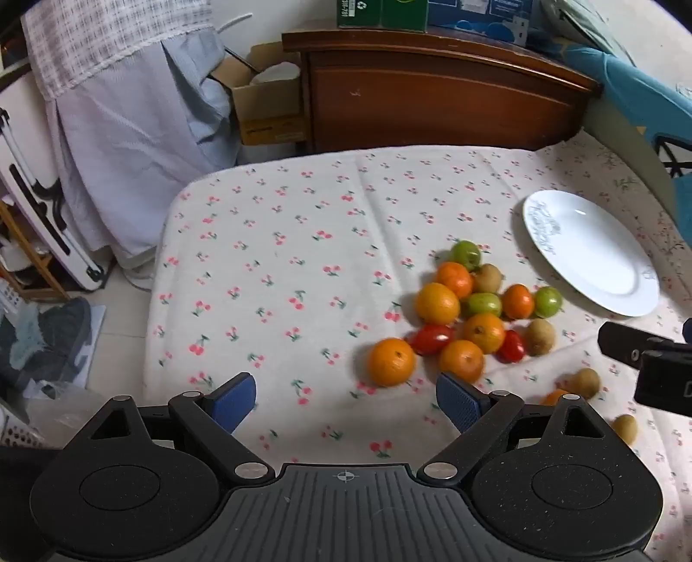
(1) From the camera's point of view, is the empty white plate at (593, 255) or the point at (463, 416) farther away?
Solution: the empty white plate at (593, 255)
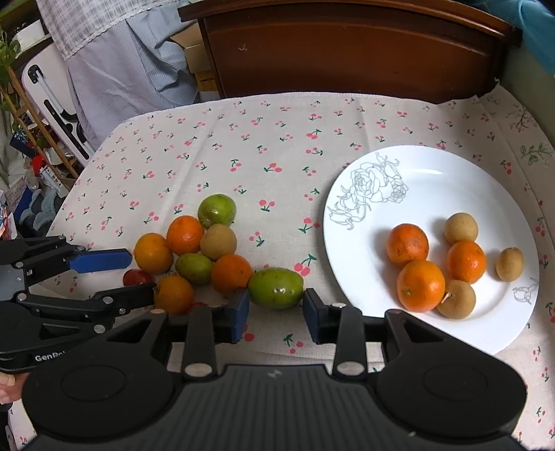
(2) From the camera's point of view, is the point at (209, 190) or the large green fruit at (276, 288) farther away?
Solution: the point at (209, 190)
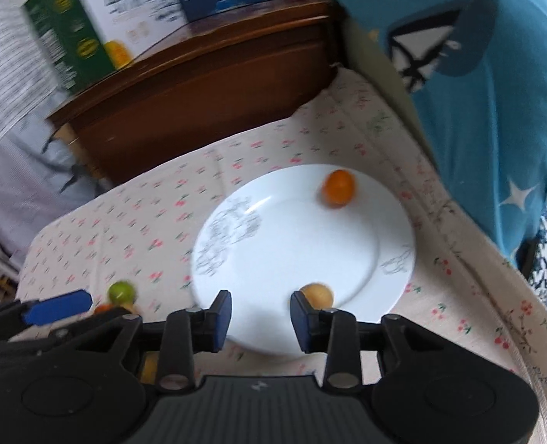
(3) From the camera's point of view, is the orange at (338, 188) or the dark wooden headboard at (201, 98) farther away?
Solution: the dark wooden headboard
